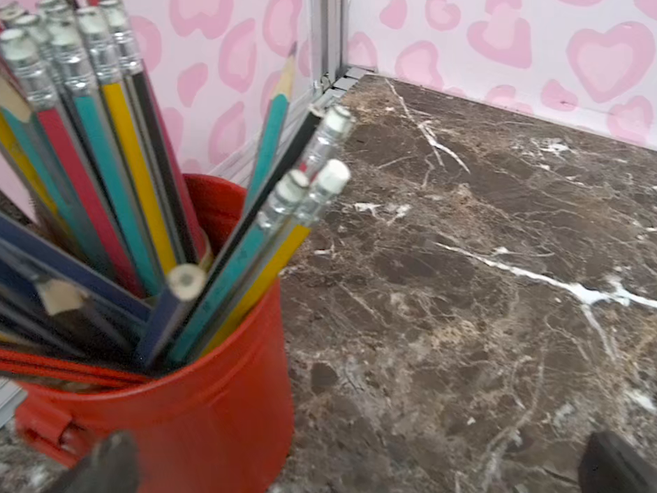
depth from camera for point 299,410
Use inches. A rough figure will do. Maybe 10 in.
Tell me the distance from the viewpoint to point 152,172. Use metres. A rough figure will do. I'd estimate 0.16 m.
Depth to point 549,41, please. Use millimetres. Around 430 mm.
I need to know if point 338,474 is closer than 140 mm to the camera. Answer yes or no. no
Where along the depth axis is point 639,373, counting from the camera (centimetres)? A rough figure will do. It's roughly 26 cm from the lens.
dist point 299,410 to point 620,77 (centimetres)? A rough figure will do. It comes to 41 cm.
